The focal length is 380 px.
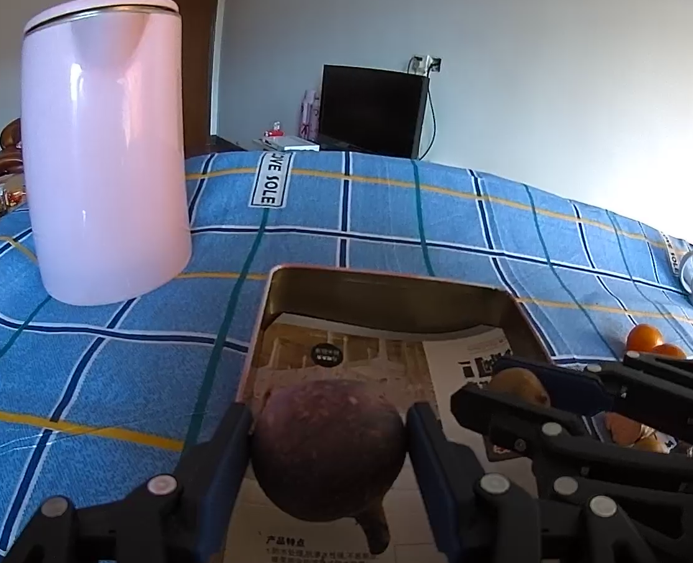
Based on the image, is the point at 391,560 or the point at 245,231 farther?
the point at 245,231

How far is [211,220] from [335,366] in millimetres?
217

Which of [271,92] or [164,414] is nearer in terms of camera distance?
[164,414]

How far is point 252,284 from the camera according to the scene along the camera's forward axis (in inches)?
10.93

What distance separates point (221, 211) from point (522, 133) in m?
1.37

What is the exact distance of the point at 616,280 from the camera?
39.5 cm

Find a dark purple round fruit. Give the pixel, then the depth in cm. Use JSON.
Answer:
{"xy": [330, 453], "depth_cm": 9.2}

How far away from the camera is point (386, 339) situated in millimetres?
239

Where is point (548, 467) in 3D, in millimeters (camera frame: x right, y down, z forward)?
(62, 54, 92)

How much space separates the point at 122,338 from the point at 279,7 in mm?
3219

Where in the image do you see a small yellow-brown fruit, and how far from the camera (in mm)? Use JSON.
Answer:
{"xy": [517, 384], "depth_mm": 139}

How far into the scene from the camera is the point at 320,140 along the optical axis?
212.7cm

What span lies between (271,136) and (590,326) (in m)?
2.29

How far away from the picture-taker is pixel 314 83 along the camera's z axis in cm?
234.7

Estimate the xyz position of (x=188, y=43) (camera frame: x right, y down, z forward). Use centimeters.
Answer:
(-167.0, -264.8, 330.3)

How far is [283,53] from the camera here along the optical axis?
255.6 cm

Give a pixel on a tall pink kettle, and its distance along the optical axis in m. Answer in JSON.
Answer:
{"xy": [107, 151], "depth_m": 0.197}

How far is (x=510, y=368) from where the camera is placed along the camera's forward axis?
0.15 metres

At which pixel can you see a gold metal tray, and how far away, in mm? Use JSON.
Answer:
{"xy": [390, 288], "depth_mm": 227}

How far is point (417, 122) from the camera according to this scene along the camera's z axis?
5.008 ft

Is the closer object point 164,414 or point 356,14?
point 164,414
